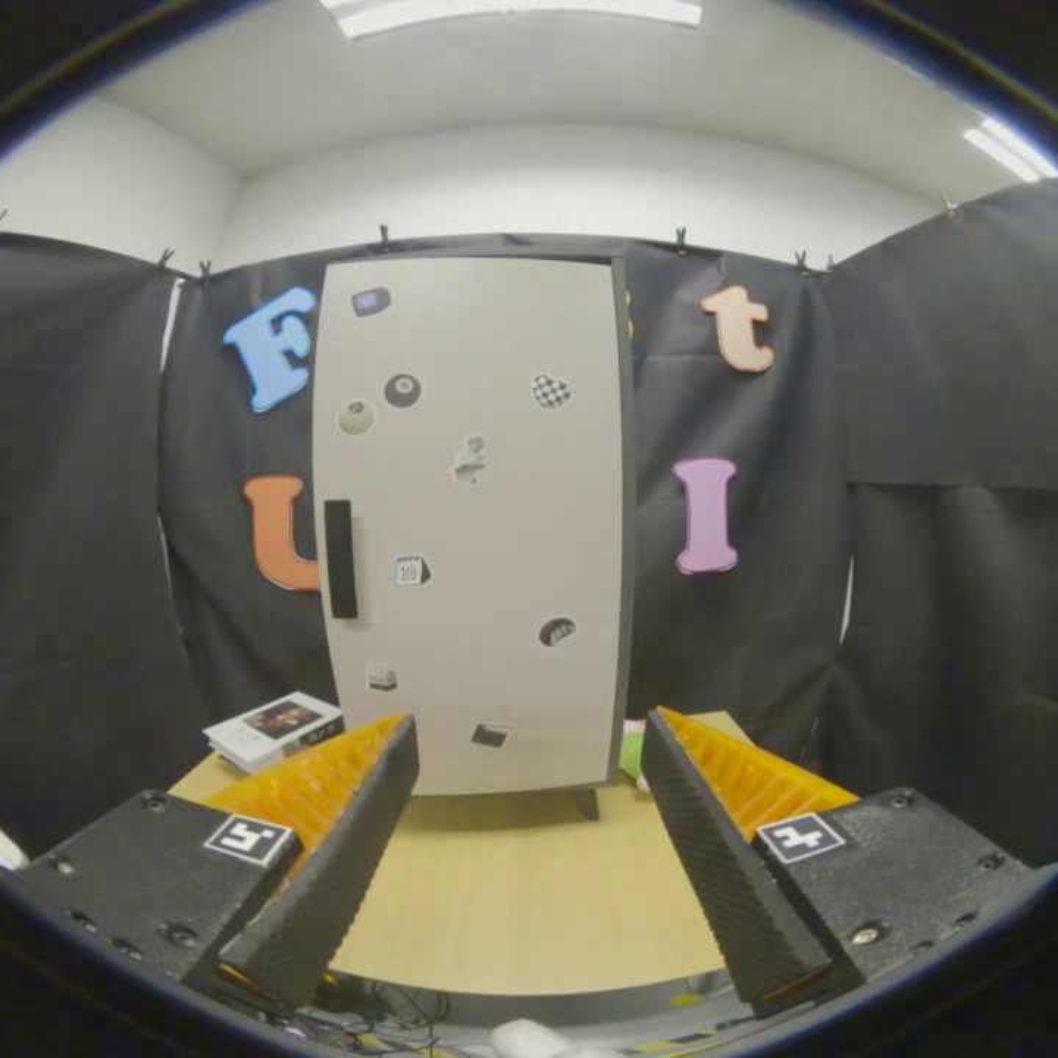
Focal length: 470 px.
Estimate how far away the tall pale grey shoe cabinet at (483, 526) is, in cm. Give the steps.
Real size: about 34.4 cm
Opposite edges: (316, 526), (625, 526)
Apparent size = 625 - 316 = 309 px
Depth = focal length * real size / apparent size = 470 * 34.4 / 309 = 52.3 cm
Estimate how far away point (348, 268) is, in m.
0.45
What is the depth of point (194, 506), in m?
0.95
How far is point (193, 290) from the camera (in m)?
0.88
